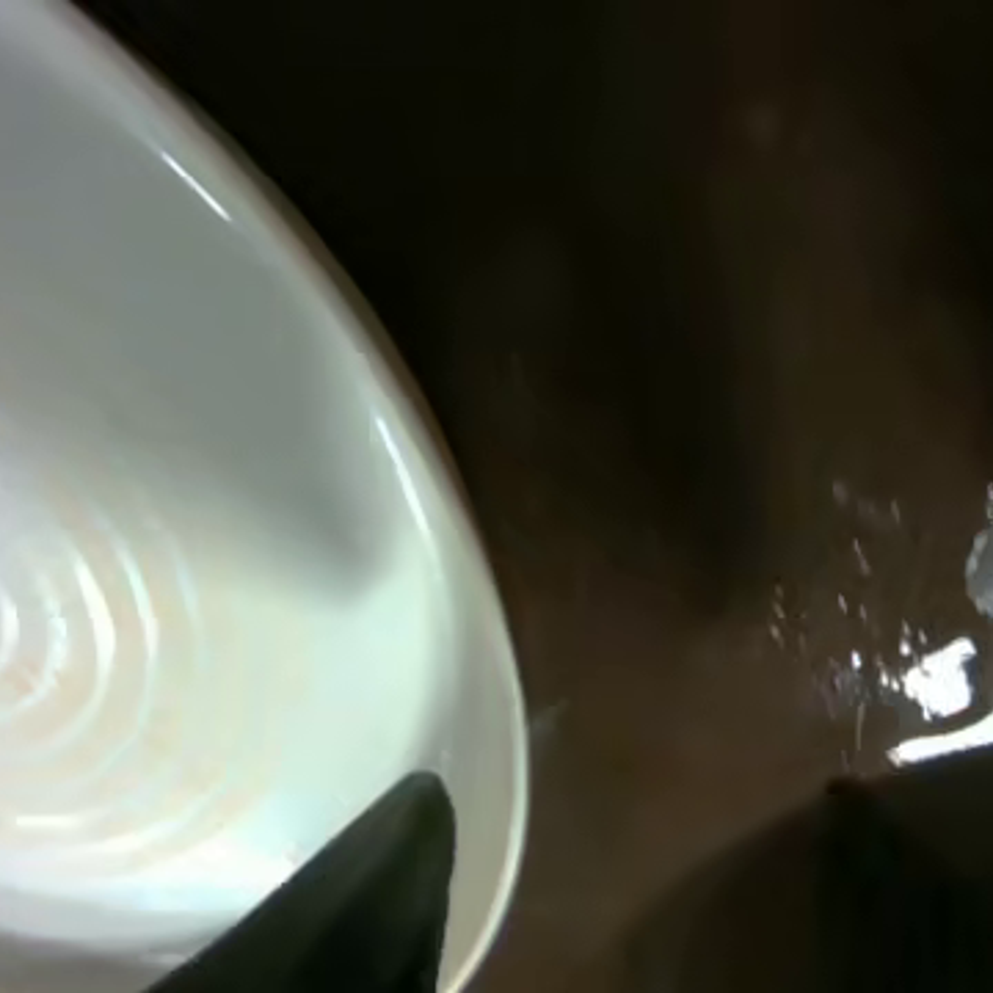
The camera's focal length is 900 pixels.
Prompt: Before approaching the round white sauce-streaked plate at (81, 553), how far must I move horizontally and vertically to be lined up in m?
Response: left 0.071; up 0.016

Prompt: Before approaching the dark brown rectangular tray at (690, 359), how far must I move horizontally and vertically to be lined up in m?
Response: right 0.007; up 0.043

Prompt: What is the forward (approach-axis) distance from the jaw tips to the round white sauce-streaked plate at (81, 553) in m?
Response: 0.029

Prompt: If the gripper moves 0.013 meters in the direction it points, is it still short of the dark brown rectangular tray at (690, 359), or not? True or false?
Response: True.

